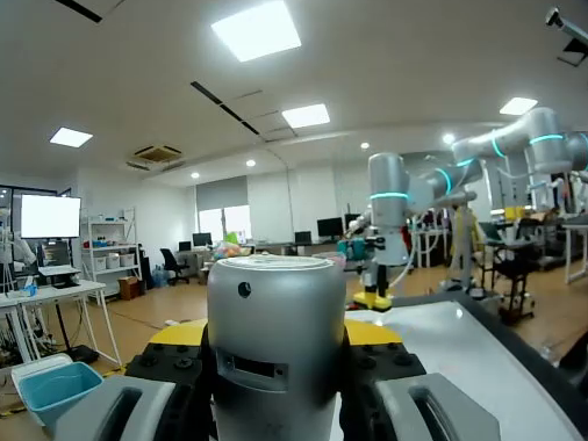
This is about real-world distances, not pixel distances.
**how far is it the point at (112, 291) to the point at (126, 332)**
About 1.88 m

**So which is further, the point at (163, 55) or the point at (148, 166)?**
The point at (148, 166)

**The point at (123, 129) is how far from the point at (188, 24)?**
About 2.04 m

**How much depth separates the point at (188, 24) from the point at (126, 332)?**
About 0.81 m

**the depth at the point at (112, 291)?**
About 3.41 m

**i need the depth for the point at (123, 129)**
About 2.62 m

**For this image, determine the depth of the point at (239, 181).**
About 5.60 m

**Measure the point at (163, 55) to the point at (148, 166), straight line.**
About 3.26 m

